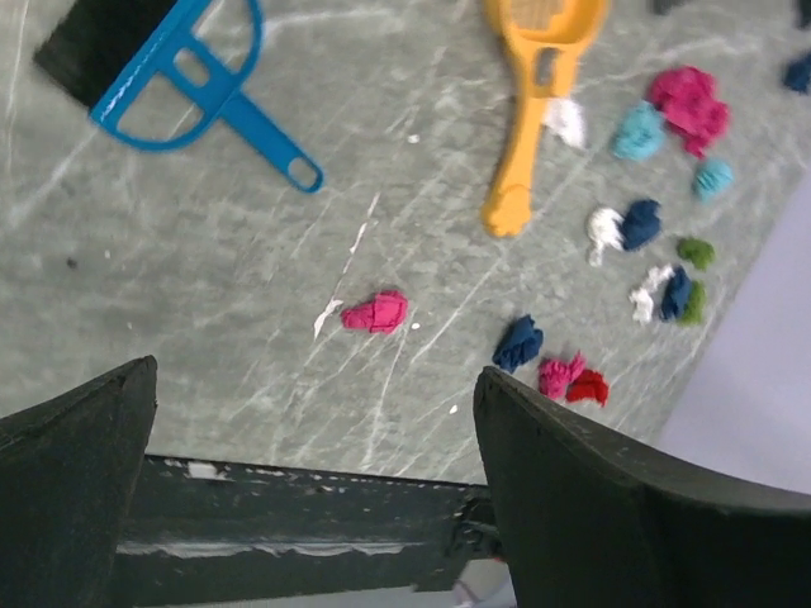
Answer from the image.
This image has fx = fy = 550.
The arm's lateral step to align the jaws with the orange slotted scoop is 153 millimeters right.
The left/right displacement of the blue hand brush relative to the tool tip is 102 millimeters left.
